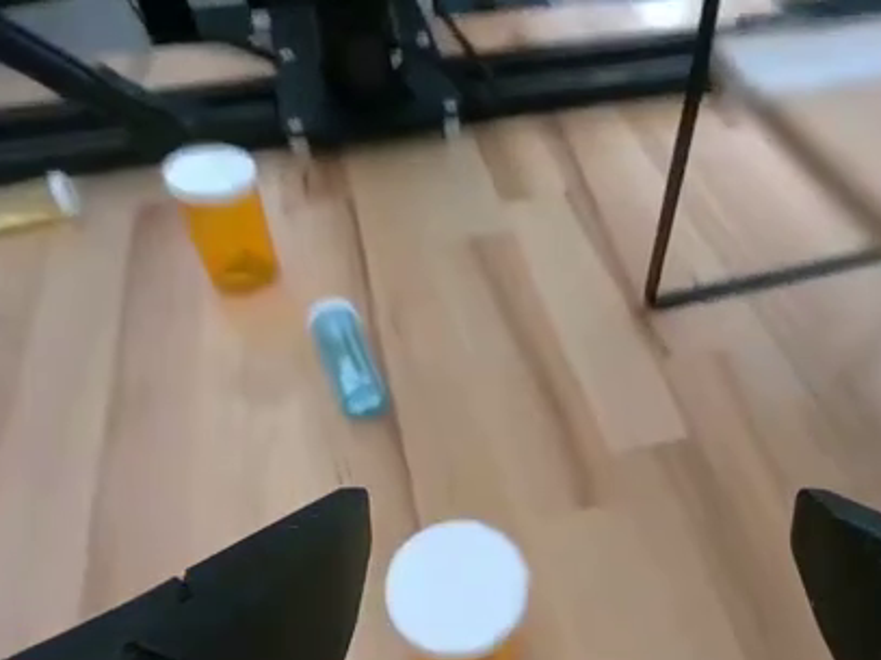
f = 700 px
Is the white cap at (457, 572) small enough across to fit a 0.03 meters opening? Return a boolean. false
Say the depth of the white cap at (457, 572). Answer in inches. 8.7
